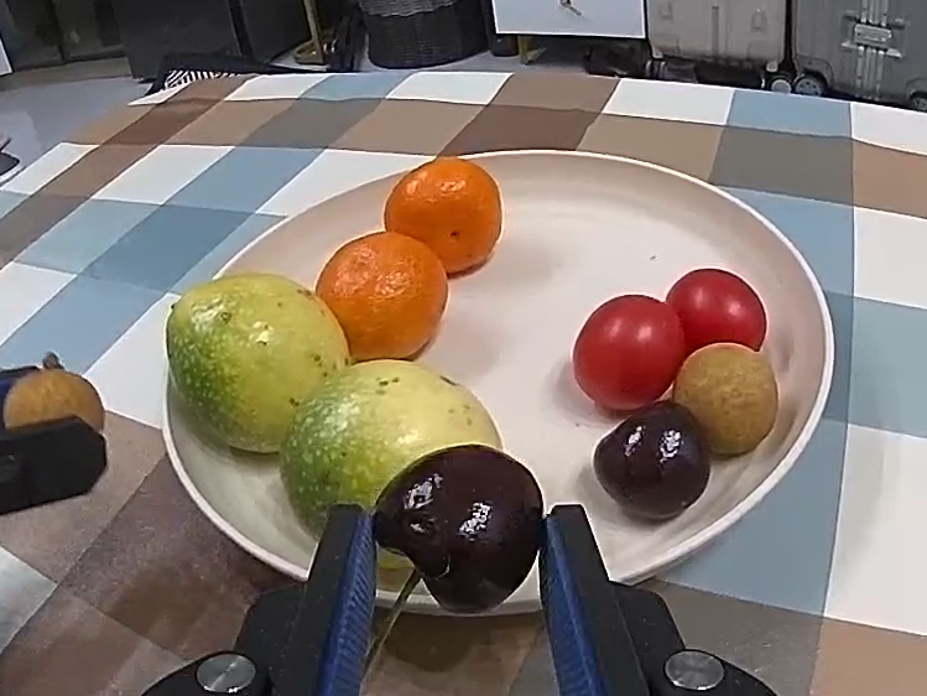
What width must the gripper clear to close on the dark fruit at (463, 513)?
Around 2.5 centimeters, I'd say.
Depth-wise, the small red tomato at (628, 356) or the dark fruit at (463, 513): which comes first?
The dark fruit is closer to the camera.
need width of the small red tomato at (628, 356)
2.8 centimeters, roughly.
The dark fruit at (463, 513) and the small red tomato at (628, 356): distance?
Roughly 9.4 centimeters.
